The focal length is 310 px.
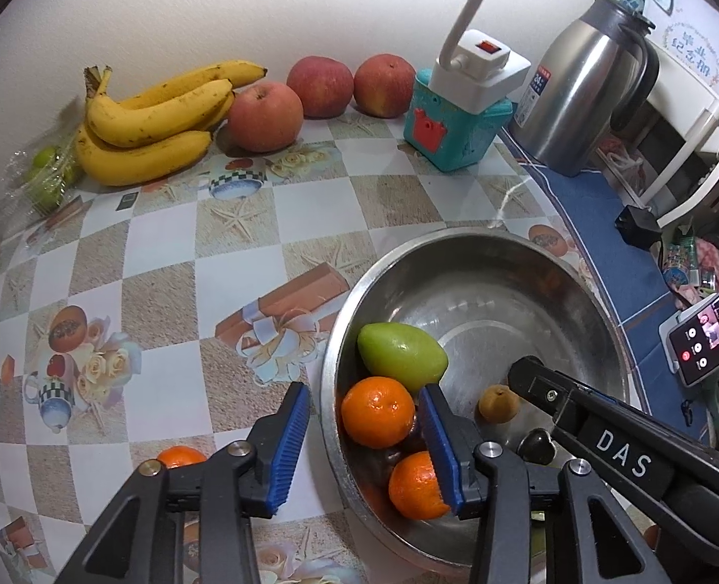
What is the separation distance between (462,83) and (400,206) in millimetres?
119

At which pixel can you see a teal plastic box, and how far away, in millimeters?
(452,129), 245 millimeters

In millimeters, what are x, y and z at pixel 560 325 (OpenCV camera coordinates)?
(170, 26, 222)

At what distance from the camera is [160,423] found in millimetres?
158

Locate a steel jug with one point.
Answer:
(584, 94)

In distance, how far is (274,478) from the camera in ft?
0.22

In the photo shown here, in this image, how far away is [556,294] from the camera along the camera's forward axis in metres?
0.22

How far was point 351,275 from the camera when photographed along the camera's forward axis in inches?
8.73

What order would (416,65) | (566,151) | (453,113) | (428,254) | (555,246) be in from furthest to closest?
(416,65), (566,151), (555,246), (453,113), (428,254)

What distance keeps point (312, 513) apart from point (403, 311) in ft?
0.47

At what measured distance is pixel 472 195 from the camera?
28.1cm

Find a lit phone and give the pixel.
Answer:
(710, 337)

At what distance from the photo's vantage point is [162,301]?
19.3 cm

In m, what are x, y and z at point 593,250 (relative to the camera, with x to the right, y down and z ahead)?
(0.268, -0.052, 0.280)

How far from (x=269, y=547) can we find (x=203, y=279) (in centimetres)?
18.5

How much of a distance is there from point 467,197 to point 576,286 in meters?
0.13

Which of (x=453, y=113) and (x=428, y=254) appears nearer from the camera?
(x=428, y=254)

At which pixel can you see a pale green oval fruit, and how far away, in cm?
(402, 364), 16.4 cm

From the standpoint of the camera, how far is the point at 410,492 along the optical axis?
0.13 metres

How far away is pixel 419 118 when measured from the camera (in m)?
0.27

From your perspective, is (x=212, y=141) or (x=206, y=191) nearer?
(x=206, y=191)

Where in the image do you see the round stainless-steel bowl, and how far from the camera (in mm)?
(457, 234), 209 mm
